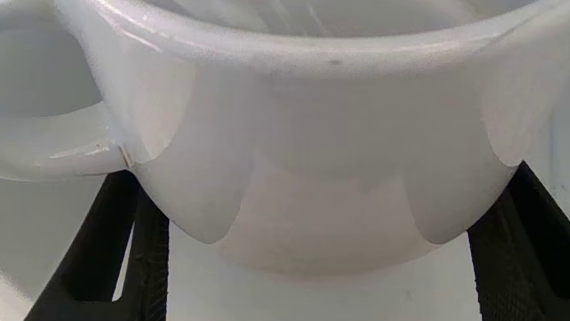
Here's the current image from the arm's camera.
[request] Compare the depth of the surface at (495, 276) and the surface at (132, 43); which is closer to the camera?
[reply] The surface at (132, 43) sits closer.
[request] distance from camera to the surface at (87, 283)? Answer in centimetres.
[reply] Looks like 8.9 centimetres.
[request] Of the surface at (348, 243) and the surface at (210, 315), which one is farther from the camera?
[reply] The surface at (210, 315) is farther.
